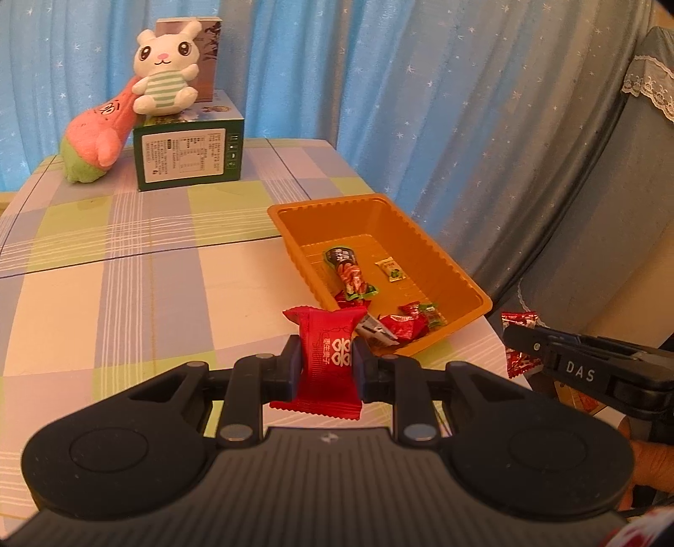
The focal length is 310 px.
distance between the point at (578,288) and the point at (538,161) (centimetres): 50.0
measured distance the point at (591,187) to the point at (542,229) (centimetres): 32.1
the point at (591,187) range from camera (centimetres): 80.7
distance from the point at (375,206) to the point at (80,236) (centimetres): 49.1
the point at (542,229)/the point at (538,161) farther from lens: point at (542,229)
